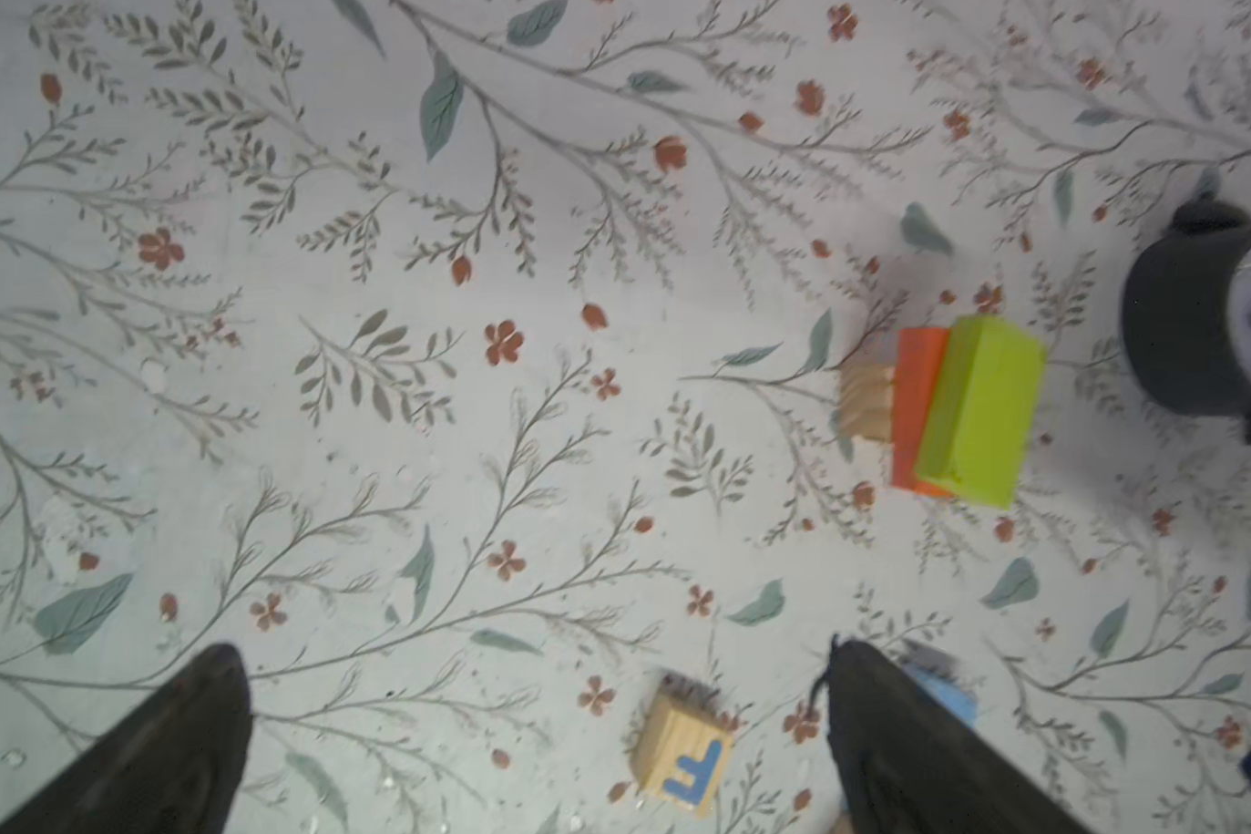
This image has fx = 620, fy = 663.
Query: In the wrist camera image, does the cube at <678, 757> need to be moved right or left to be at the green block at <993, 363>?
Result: right
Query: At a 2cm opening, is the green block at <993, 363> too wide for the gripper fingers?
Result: yep
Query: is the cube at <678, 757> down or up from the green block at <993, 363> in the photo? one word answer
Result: down
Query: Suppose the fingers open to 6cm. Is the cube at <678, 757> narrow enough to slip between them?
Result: yep
